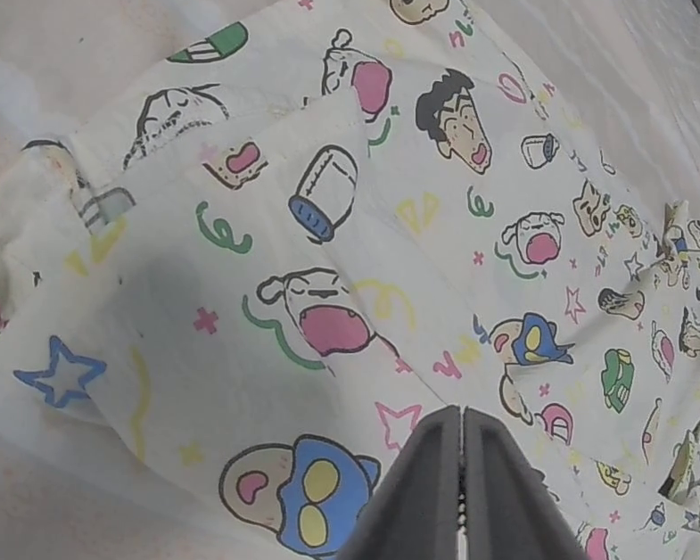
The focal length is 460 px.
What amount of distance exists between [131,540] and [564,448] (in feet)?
0.674

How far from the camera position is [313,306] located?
0.172m

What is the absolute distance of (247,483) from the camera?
0.141 m

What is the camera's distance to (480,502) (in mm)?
72

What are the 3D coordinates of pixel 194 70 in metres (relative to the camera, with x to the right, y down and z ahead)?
(-0.061, -0.075, 0.162)

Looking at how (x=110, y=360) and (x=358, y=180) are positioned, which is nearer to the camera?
(x=110, y=360)

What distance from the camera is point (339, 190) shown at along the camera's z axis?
16.7cm

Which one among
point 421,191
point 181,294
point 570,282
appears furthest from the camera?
point 570,282

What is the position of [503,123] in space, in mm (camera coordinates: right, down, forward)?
(87, -89, 244)

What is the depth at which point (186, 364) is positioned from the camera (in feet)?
0.462

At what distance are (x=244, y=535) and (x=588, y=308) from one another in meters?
0.240

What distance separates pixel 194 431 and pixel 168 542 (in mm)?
39

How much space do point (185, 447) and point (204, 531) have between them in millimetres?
32

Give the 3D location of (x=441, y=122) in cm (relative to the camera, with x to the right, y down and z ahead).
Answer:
(4.5, -7.9, 22.0)

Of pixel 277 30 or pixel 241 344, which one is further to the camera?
pixel 277 30

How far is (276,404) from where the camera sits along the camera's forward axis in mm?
153

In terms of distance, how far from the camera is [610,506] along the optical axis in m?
0.233

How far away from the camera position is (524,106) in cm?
24.9

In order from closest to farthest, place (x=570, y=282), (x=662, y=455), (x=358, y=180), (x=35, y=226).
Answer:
(x=35, y=226) < (x=358, y=180) < (x=570, y=282) < (x=662, y=455)

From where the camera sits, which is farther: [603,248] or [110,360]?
[603,248]

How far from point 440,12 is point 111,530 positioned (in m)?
0.261

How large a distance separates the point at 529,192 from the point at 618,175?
0.128 meters

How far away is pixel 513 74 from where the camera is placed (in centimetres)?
24.6
